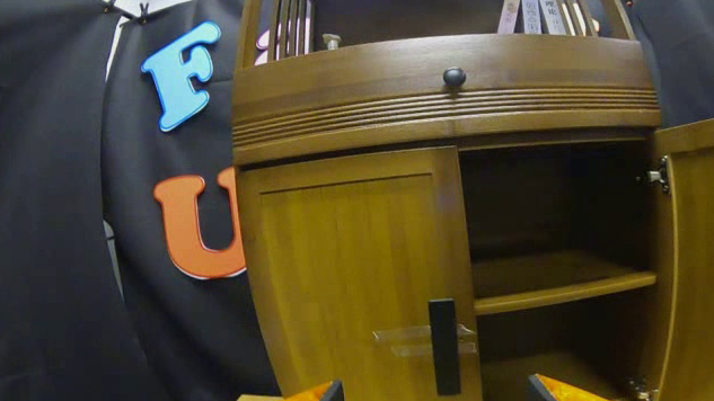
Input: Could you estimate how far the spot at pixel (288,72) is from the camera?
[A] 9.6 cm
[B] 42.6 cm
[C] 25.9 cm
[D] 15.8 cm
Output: B
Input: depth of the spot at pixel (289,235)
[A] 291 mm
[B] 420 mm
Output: B
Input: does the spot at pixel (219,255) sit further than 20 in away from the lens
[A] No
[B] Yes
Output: B
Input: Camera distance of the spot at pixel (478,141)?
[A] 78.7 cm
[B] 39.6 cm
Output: B
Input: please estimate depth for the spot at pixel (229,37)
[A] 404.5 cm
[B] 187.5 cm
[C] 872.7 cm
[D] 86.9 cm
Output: D
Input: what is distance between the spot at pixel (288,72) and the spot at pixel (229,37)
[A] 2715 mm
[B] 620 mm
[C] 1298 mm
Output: B
